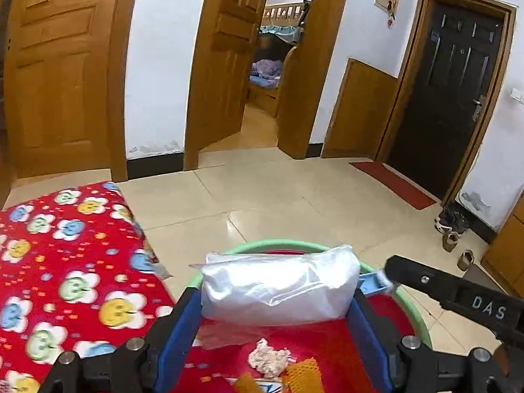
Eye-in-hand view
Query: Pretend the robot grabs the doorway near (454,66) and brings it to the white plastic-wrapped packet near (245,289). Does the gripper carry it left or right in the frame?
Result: Left
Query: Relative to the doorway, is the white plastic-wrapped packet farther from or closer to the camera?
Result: Closer
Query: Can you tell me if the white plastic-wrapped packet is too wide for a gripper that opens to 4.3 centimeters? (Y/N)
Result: N
